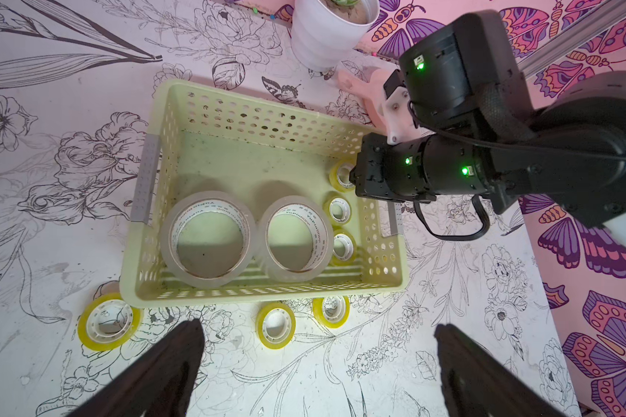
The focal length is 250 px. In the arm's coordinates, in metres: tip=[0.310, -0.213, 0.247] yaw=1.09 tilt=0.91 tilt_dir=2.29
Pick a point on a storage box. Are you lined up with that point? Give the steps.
Storage box: pixel (151, 225)
Going straight down, the gripper lands at: (237, 310)
Error right in the picture ≈ -0.093 m
Error up in the picture ≈ 0.073 m
Picture right, in the arm's axes = (cos(yaw), sin(yaw)) = (cos(1.09), sin(1.09)) = (0.462, 0.887)
Picture up, in the arm's axes = (-sin(yaw), cos(yaw)) = (-0.887, 0.462)
Move = error right × picture right + error up × picture up = -0.093 × (0.462, 0.887) + 0.073 × (-0.887, 0.462) = (-0.108, -0.049) m
Target = tip + move = (0.310, -0.213) + (-0.108, -0.049) = (0.202, -0.262) m
Length of the move = √((-0.108)² + (-0.049)²) = 0.119 m
Lined up (within 0.02 m)? 0.119 ≥ 0.02, so no
